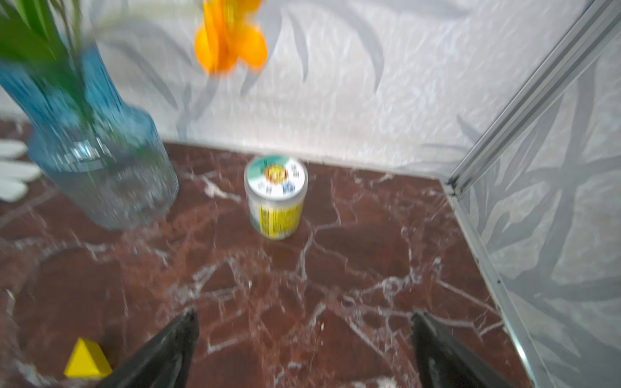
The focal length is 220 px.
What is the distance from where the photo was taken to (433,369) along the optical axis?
0.08m

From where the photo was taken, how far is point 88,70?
0.21 meters

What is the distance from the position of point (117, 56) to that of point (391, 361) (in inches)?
23.42

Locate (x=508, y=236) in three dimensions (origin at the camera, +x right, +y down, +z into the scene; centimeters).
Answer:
(34.3, 6.9, 39.2)

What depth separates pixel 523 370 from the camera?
27.9cm

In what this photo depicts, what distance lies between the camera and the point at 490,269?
0.37 metres

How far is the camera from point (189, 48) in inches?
14.02

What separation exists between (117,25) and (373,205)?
0.50 m

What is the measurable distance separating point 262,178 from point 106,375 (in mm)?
237

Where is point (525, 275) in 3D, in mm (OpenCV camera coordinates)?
(338, 120, 358)

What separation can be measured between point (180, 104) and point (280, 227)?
1.032ft

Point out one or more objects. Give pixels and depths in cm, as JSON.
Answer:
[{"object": "wedge", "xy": [86, 360], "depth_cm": 19.8}]

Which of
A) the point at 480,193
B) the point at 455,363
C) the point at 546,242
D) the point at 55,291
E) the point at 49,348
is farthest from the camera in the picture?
the point at 480,193

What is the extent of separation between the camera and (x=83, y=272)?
26.3 cm

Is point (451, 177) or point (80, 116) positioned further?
point (451, 177)

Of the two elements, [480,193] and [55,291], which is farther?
[480,193]

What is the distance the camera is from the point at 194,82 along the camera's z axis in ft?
1.28

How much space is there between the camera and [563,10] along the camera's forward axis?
31.5 cm
